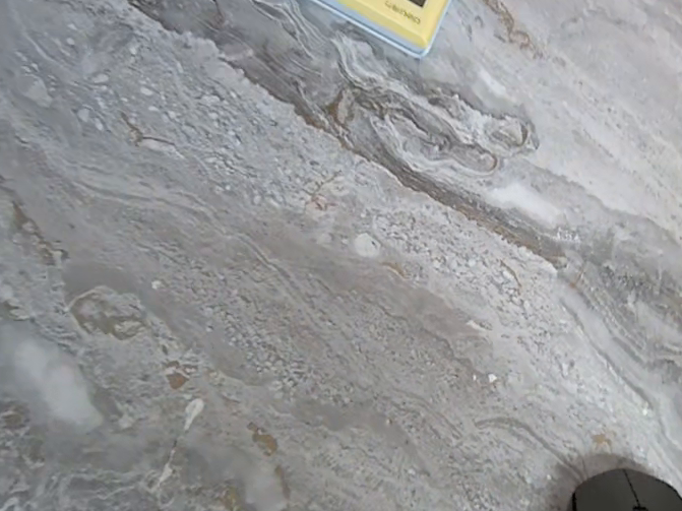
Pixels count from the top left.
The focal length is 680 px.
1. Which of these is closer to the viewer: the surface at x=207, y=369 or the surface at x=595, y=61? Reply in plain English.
Between the surface at x=207, y=369 and the surface at x=595, y=61, the one more in the foreground is the surface at x=207, y=369.
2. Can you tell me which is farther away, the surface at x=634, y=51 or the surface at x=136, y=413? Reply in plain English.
Checking the surface at x=634, y=51 against the surface at x=136, y=413, the farther from the camera turns out to be the surface at x=634, y=51.
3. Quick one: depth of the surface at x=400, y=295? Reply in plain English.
The surface at x=400, y=295 is at a depth of 269 mm.
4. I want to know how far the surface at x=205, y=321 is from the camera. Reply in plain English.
Measured from the camera, the surface at x=205, y=321 is 251 mm away.
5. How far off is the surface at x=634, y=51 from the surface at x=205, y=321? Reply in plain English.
The distance separating the surface at x=205, y=321 and the surface at x=634, y=51 is roughly 275 mm.
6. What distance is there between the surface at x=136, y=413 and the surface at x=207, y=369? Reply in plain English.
The real-world distance between the surface at x=136, y=413 and the surface at x=207, y=369 is approximately 24 mm.
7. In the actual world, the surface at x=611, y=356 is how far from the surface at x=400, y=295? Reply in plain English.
The straight-line distance between the surface at x=611, y=356 and the surface at x=400, y=295 is 95 mm.
